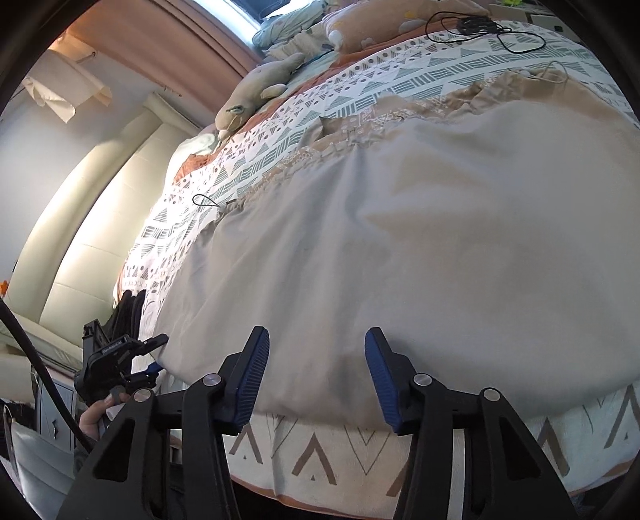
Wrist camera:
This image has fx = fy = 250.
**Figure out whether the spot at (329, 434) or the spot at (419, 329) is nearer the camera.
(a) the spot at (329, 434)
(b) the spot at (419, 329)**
(b)

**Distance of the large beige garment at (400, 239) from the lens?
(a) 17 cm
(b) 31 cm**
(a)

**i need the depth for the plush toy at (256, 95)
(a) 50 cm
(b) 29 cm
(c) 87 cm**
(c)

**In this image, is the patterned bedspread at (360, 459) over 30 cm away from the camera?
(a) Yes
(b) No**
(b)

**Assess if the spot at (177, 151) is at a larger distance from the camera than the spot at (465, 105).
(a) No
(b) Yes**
(b)

